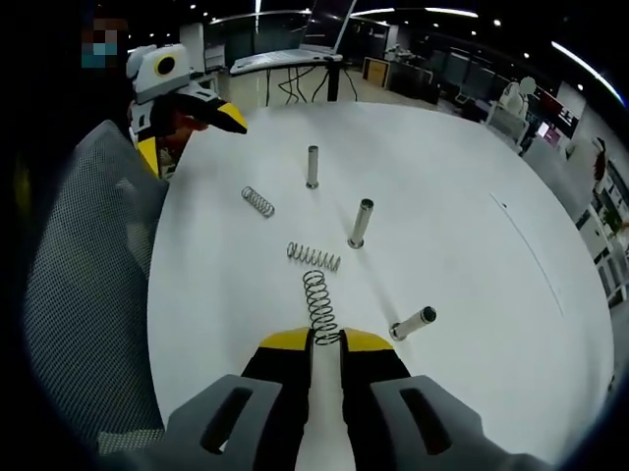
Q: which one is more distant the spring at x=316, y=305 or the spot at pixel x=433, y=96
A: The spot at pixel x=433, y=96 is the farther one.
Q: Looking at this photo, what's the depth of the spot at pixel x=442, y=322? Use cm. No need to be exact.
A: Approximately 17 cm.
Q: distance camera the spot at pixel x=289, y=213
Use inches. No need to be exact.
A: 10 in or so.
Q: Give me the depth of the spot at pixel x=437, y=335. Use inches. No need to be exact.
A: It's 6 in away.
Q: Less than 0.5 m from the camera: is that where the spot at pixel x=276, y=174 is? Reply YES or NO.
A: YES.
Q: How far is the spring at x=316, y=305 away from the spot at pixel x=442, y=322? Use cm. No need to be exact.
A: Estimated: 13 cm.
